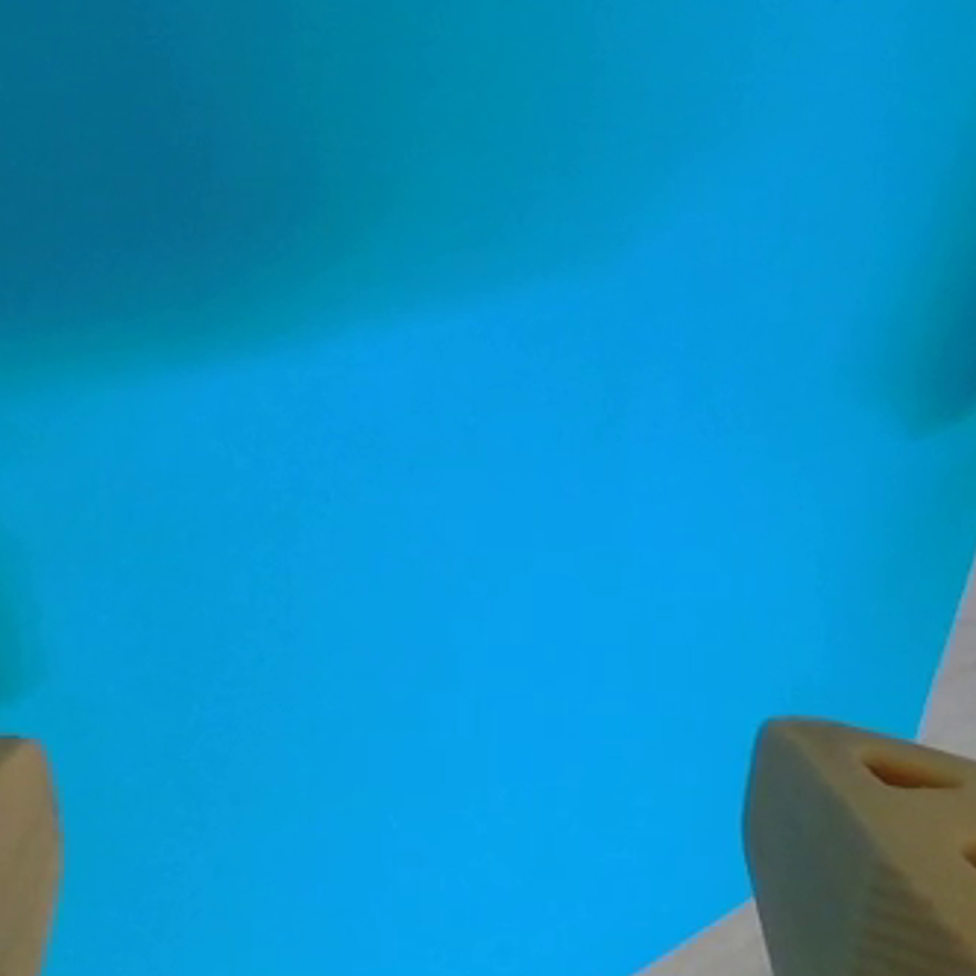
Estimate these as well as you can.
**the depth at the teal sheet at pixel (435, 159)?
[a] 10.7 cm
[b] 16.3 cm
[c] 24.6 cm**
a

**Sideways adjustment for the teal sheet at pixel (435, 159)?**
Right: 0.4 cm.

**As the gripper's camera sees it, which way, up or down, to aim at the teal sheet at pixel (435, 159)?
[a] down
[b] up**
b

